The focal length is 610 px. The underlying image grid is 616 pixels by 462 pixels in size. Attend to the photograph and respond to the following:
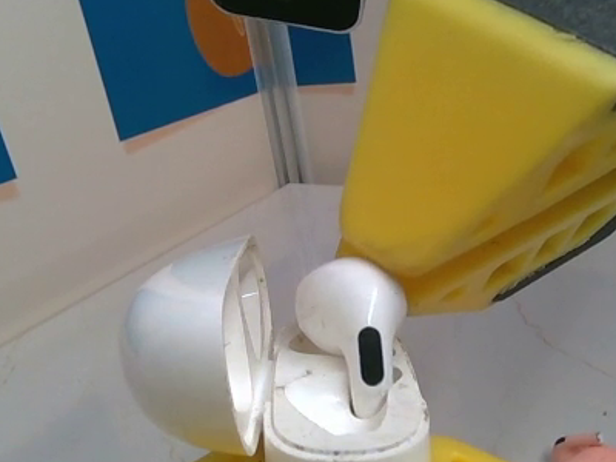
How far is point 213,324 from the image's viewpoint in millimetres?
68

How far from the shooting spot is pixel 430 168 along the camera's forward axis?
79mm

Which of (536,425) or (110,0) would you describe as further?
(110,0)

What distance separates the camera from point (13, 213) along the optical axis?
585 mm

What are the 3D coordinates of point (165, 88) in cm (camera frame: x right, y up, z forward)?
(-16.7, 16.7, 72.9)

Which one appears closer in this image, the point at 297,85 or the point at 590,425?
the point at 590,425

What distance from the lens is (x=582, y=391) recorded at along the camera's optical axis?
1.166 ft

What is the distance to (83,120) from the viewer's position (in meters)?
0.641

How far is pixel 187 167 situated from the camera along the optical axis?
0.764 metres

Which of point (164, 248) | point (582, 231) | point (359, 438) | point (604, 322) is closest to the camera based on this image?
point (359, 438)

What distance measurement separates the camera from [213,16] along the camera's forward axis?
0.783m

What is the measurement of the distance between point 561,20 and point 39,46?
0.613 meters

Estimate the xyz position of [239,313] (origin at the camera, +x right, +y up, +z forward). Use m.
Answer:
(-0.009, -0.011, 0.080)

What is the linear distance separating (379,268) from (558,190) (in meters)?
0.027

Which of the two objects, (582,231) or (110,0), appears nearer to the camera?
(582,231)

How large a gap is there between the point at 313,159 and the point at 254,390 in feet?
2.739

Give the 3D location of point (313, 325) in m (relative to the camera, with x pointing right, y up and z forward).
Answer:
(0.001, -0.013, 0.083)

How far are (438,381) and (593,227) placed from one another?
0.987 ft

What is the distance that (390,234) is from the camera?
0.082 meters

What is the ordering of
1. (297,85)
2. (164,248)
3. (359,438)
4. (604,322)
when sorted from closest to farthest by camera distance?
(359,438), (604,322), (164,248), (297,85)

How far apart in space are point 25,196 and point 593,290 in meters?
0.518

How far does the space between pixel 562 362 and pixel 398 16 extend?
0.362 metres

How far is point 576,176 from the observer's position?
0.081m
